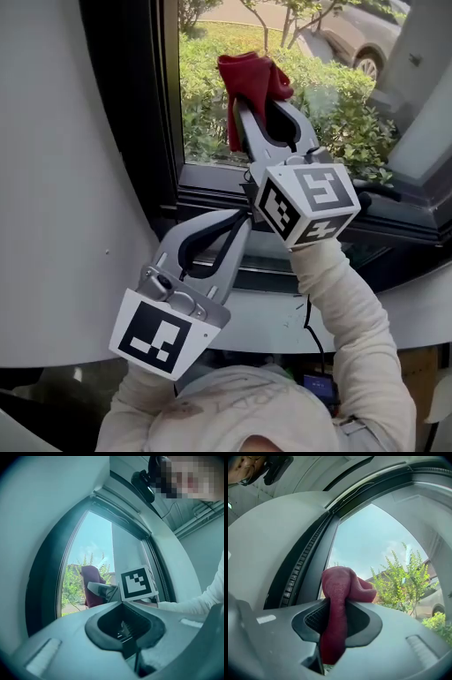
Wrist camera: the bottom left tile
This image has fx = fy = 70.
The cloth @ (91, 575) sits 21.7 cm from the camera.
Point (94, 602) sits 17.6 cm from the camera.
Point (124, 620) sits 9.3 cm from the camera.
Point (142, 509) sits 86.4 cm from the camera.
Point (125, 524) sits 54.2 cm from the camera.
